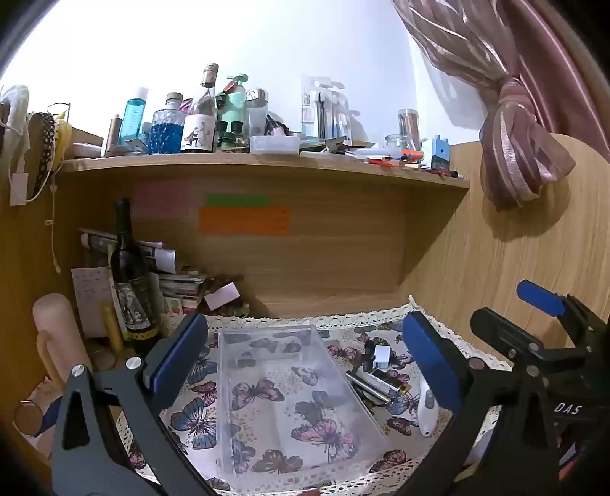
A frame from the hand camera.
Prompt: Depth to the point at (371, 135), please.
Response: around 54.5 centimetres

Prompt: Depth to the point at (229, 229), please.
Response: around 50.1 centimetres

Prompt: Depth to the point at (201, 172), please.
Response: around 37.2 centimetres

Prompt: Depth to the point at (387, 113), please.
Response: around 53.9 centimetres

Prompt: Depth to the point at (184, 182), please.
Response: around 45.3 centimetres

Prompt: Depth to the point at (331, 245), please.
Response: around 56.2 centimetres

